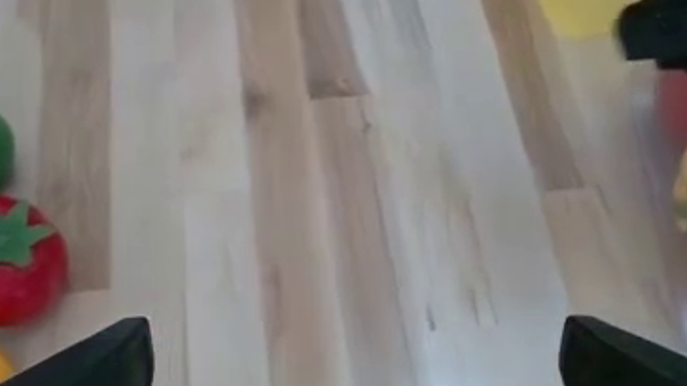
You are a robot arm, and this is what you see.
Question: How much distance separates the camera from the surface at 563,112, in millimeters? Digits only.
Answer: 414

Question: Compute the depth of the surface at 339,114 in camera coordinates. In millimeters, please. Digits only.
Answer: 405

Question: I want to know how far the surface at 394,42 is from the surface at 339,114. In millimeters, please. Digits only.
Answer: 70

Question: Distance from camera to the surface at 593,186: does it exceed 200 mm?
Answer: yes

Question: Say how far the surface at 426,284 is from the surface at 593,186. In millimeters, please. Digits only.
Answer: 125

